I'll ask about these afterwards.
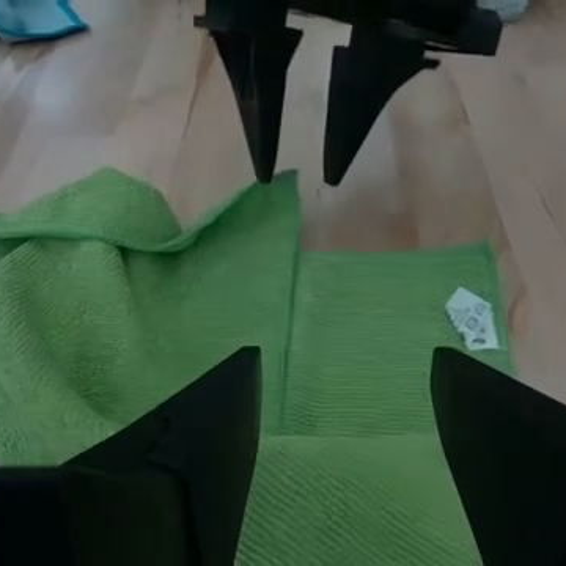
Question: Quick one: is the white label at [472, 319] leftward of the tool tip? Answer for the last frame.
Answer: no

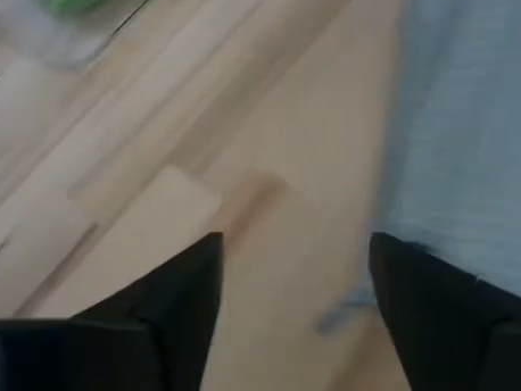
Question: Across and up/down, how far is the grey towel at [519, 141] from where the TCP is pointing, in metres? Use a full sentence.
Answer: The planar move that aligns the end effector with the grey towel at [519, 141] is 0.112 metres right and 0.017 metres up.

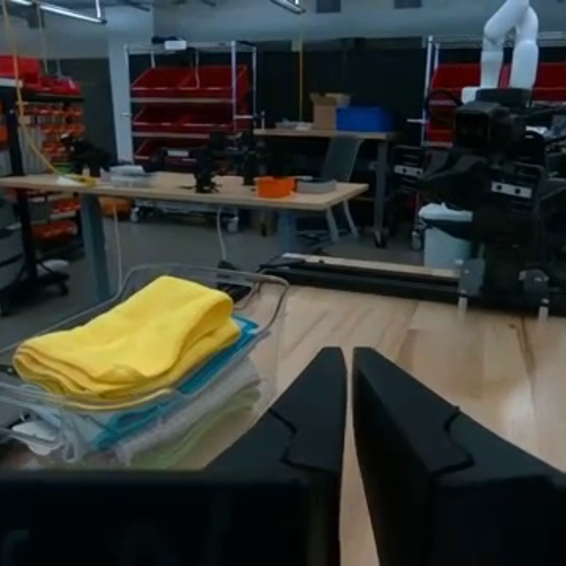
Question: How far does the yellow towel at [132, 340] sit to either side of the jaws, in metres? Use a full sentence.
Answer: The left/right gap between the gripper fingers and the yellow towel at [132, 340] measures 0.151 metres left.

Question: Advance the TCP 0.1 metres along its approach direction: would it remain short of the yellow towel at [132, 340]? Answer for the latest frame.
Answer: yes

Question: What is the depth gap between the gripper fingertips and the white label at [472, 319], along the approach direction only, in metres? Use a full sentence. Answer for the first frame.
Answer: Counting only the direction the gripper points, the white label at [472, 319] is ahead of the jaw tips by 0.118 metres.

